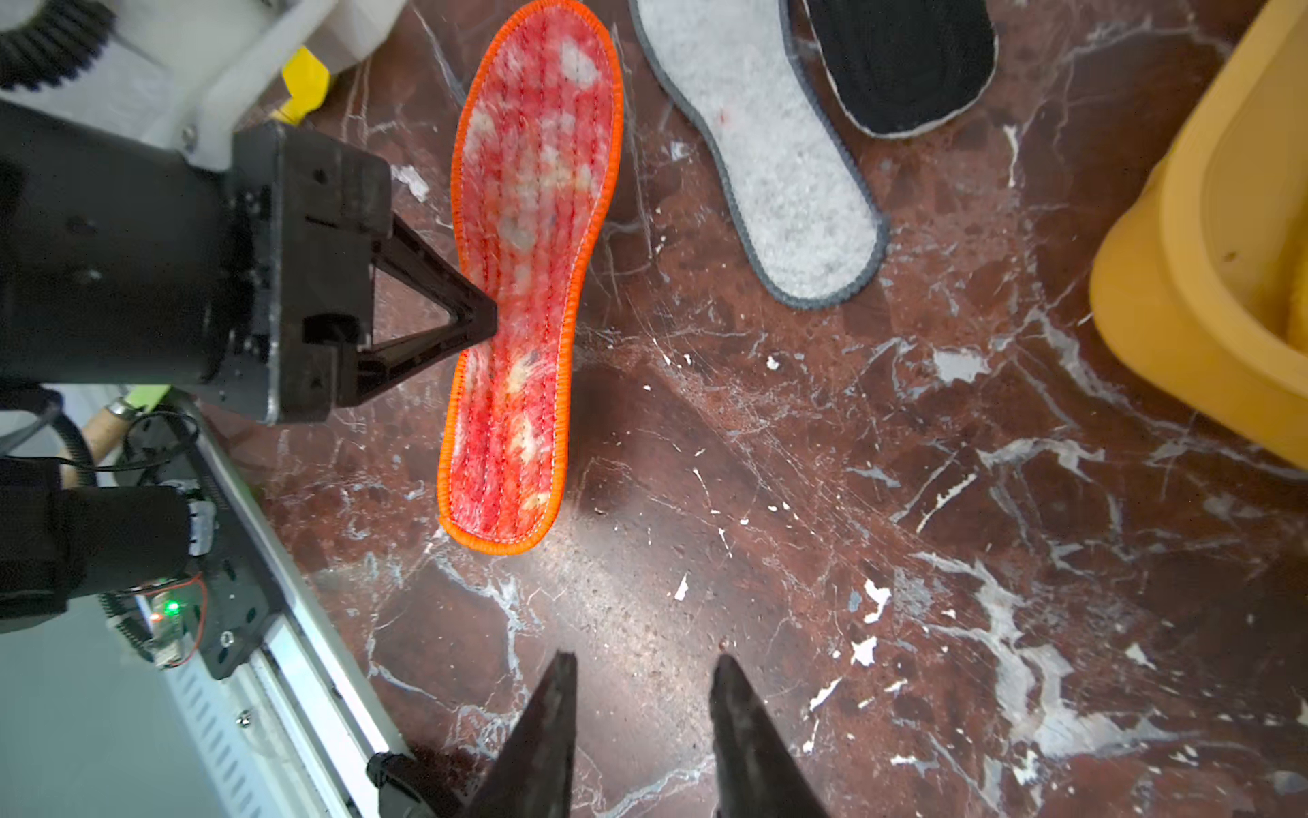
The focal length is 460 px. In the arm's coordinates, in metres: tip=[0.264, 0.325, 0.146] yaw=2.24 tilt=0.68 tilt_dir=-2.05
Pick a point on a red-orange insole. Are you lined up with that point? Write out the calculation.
Red-orange insole: pixel (531, 283)
Spot straight below the gripper: (729, 567)
Gap right in the image ~ -0.080 m
Gap up in the image ~ 0.122 m
Image right, in the arm's axes = (cos(yaw), sin(yaw)) = (cos(2.24), sin(2.24)) = (-0.620, 0.784)
Image up, in the arm's axes = (-sin(yaw), cos(yaw)) = (-0.784, -0.620)
Move = gap right * image right + gap up * image up = -0.080 * (-0.620, 0.784) + 0.122 * (-0.784, -0.620) = (-0.046, -0.138) m
Target = tip + move = (0.264, 0.325) + (-0.046, -0.138) = (0.218, 0.187) m
Length of the move = sqrt((-0.046)**2 + (-0.138)**2) = 0.145 m
Lined up (within 0.02 m)? 0.145 >= 0.02, so no
